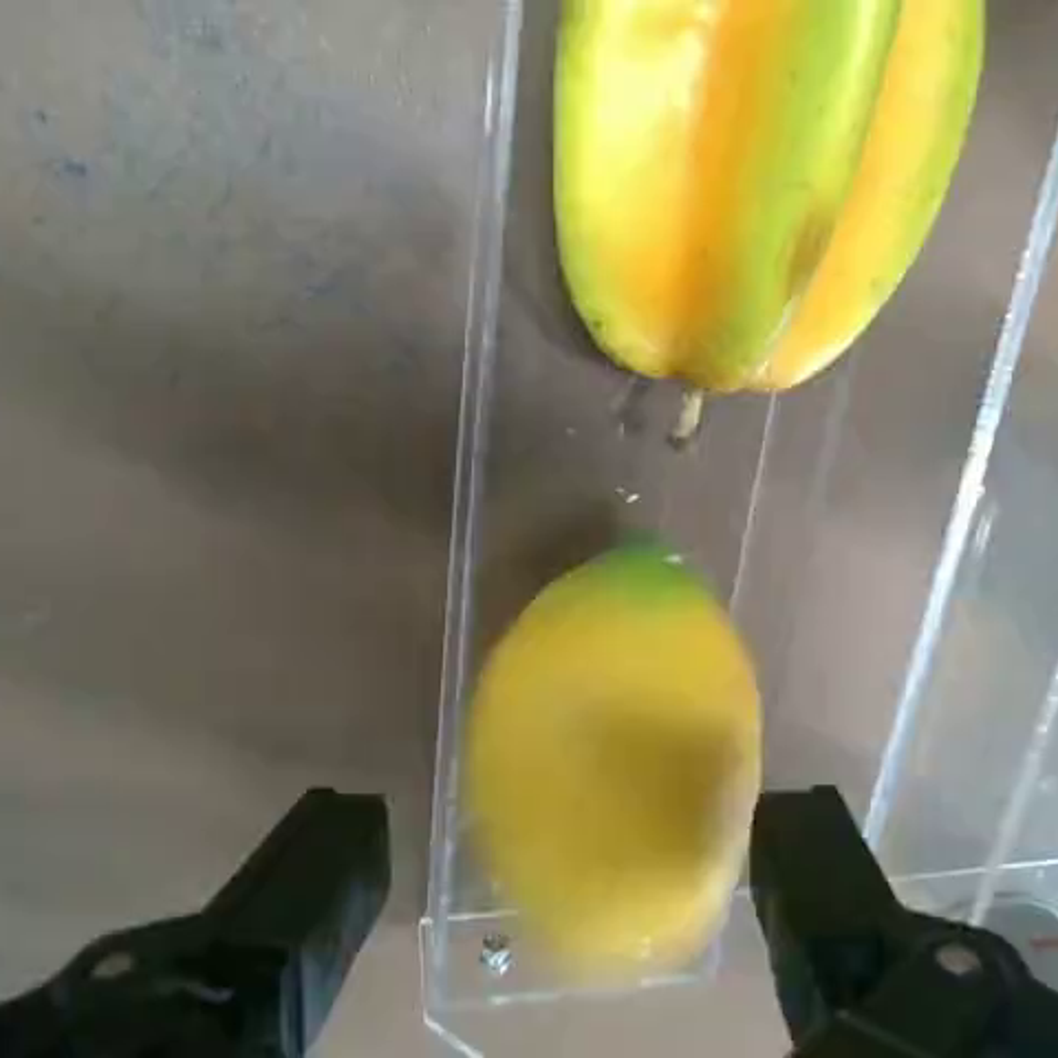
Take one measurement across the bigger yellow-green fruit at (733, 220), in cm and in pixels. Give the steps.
Real span: about 6.7 cm
Endpoints: (556, 220), (933, 220)
Apparent span = 933 - 556 = 377 px
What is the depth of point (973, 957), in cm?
9.1
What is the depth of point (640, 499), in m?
0.206
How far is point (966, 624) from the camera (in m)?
0.249
